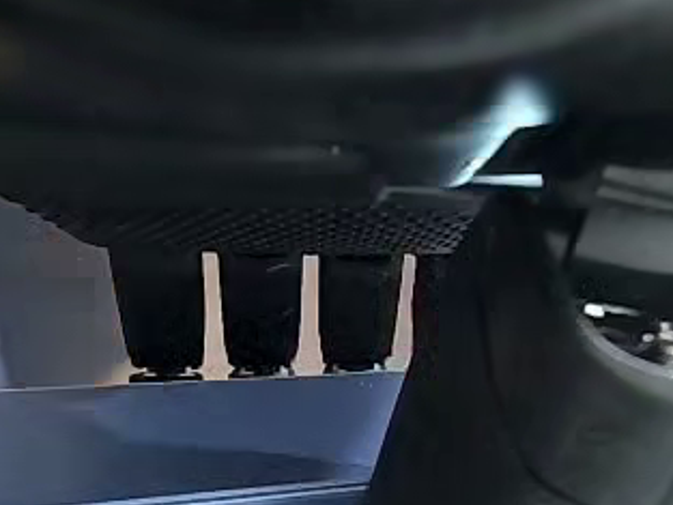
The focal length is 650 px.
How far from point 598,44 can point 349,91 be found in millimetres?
19

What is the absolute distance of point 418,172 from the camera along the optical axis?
7.0cm

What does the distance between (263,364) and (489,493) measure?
3.32 inches

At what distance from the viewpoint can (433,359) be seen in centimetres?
6.7

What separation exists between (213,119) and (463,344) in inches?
1.21

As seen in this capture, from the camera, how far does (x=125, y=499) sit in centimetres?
10.2

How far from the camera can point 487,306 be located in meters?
0.063

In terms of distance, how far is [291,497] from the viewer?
10.1 cm

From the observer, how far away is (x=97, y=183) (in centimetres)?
6.9

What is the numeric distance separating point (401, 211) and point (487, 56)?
0.146 feet

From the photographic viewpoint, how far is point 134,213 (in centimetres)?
9.5

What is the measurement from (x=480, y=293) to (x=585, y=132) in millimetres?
17

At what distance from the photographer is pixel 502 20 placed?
0.055 meters

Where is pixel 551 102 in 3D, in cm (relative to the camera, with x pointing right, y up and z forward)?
(1.8, 1.2, 5.8)

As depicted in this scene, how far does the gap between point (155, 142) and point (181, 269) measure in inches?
2.64

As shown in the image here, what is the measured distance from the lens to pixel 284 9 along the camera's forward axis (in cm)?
5.1

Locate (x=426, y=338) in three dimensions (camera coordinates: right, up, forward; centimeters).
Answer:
(1.0, -0.9, 7.1)

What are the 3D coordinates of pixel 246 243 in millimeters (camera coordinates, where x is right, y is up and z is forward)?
(-14, 1, 102)
